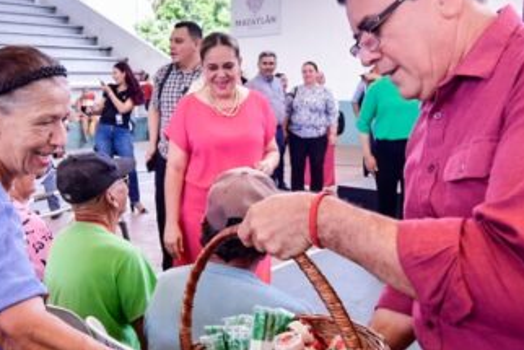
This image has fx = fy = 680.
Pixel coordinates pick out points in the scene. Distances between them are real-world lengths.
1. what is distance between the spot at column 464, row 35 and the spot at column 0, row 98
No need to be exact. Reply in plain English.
Around 70 centimetres, point to point.
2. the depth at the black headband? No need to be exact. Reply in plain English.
About 108 centimetres.
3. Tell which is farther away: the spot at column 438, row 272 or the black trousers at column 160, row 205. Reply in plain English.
the black trousers at column 160, row 205
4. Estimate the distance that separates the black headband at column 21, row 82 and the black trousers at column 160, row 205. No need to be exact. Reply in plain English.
Best guess: 196 centimetres.
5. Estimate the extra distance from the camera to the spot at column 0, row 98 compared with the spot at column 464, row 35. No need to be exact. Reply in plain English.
Something like 25 centimetres.
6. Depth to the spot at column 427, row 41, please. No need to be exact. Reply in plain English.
Its depth is about 84 centimetres.
